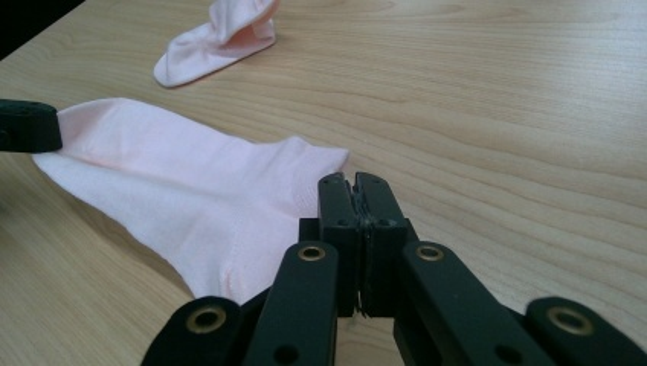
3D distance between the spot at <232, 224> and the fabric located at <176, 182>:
61 mm.
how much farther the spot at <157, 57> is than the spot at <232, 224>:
168 mm.
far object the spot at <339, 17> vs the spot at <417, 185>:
The spot at <339, 17>.
